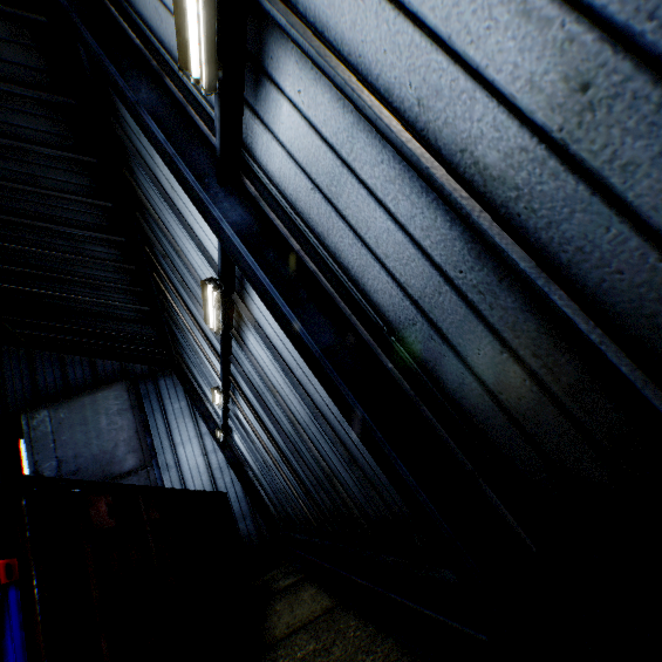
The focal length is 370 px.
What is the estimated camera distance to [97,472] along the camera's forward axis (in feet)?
53.1

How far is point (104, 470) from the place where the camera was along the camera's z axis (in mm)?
16280

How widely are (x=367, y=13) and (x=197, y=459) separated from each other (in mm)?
18878

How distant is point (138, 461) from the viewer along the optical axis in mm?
16775

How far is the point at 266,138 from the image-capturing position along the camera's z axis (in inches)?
139

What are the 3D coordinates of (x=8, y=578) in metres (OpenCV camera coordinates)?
(-1.93, 1.48, 2.18)

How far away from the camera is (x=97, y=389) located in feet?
57.8

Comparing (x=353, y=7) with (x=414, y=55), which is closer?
(x=414, y=55)

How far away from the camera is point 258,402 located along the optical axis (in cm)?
863

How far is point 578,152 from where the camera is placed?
168 cm

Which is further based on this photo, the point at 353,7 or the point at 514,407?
the point at 514,407

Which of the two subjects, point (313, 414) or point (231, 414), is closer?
point (313, 414)

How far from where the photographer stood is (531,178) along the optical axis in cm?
188

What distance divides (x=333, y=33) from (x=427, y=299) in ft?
6.07

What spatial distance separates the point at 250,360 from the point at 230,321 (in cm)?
87

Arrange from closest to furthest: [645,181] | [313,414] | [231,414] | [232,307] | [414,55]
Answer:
[645,181] < [414,55] < [313,414] < [232,307] < [231,414]

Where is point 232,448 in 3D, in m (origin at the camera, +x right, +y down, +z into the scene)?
(-4.91, 5.82, 18.40)

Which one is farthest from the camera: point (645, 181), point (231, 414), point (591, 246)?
point (231, 414)

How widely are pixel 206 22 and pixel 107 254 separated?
11.3 meters

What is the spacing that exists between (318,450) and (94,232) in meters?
9.49

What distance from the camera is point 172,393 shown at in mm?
18913

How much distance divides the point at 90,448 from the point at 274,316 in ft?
56.4

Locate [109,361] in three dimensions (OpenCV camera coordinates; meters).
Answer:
(-11.35, 1.57, 18.80)
